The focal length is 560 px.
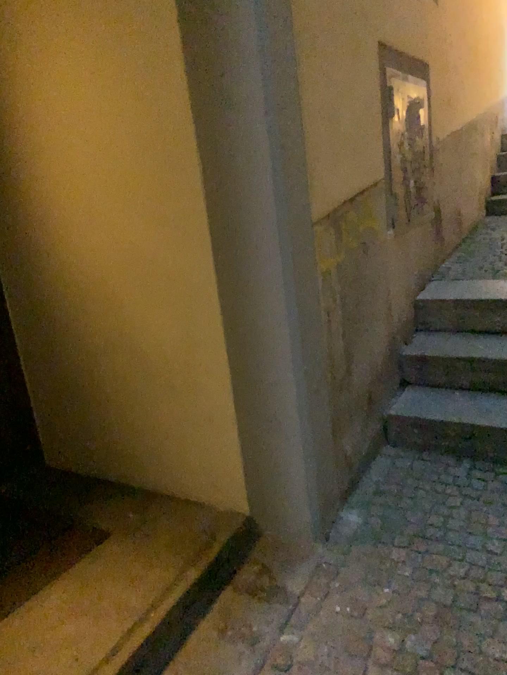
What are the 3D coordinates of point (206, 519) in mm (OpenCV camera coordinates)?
(-167, 684, 2012)

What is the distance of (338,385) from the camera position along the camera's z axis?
2.02 meters

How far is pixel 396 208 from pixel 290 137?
3.51ft

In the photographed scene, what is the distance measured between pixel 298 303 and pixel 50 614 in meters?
1.17

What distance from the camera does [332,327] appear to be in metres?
1.97

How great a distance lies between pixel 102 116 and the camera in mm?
1824

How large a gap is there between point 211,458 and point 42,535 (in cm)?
68

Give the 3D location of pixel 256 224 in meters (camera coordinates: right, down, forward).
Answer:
(0.01, -0.31, 1.65)

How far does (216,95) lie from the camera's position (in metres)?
1.60

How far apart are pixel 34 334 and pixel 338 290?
50.5 inches

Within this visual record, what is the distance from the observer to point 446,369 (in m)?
2.64

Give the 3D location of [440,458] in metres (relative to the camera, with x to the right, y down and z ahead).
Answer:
(0.79, 0.54, 2.33)

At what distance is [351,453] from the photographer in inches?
85.1

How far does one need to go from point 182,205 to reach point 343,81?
773 mm

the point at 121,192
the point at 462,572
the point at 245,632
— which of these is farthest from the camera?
the point at 121,192

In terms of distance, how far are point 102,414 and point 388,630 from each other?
131cm

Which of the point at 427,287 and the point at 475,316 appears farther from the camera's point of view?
the point at 427,287

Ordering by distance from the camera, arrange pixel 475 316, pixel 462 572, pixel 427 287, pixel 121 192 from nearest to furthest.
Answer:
pixel 462 572
pixel 121 192
pixel 475 316
pixel 427 287

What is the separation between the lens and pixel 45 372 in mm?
2379

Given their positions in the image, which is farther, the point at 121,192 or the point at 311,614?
the point at 121,192

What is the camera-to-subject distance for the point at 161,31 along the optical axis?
1.62 metres

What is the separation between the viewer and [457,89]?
3.60 meters

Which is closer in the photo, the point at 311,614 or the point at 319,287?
the point at 311,614
